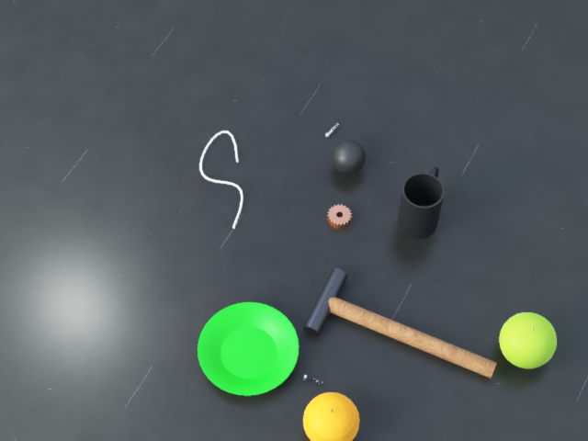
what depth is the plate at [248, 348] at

about 1.6 metres

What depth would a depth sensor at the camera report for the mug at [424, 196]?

about 1.7 metres

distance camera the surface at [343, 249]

about 1.7 metres

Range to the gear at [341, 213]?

about 1.7 metres

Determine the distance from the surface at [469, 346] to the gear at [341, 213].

about 0.3 metres

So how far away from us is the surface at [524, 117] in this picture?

about 1.8 metres

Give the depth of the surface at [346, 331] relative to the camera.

about 1.6 metres

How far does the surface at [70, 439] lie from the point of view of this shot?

about 1.5 metres

